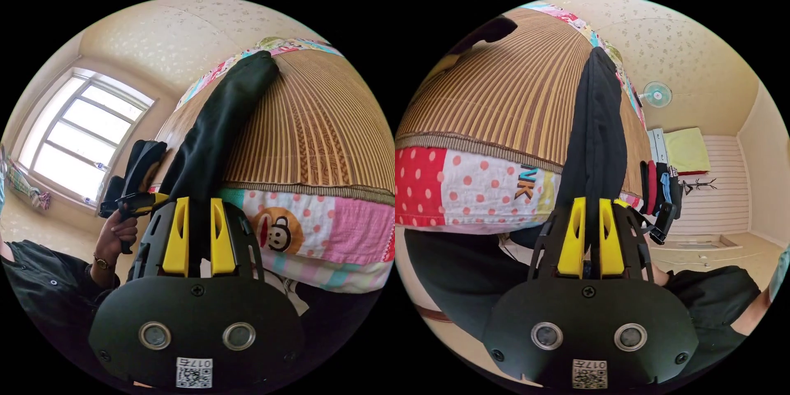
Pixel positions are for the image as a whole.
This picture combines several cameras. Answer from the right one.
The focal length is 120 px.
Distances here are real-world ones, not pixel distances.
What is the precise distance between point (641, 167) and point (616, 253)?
2.730 ft

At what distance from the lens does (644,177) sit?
780mm

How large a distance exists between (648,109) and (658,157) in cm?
87.9

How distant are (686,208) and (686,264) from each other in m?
1.46

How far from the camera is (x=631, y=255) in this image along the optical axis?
0.07 metres

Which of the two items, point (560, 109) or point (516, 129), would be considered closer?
point (516, 129)

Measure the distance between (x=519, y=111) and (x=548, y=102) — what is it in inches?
2.44

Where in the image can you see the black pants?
(597, 136)

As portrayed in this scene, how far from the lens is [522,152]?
11.6cm

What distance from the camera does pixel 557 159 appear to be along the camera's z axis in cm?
16.6

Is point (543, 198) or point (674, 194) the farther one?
point (674, 194)

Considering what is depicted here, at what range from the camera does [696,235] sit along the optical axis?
1.84m

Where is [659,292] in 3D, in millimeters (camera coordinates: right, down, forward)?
(33, 46, 44)

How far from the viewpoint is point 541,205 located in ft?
0.55

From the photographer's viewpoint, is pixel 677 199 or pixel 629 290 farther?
pixel 677 199

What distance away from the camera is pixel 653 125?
5.847 feet

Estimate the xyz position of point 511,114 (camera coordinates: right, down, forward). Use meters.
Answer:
(-0.102, -0.107, 0.095)

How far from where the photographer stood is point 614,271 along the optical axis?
0.200 ft

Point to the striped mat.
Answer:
(510, 95)
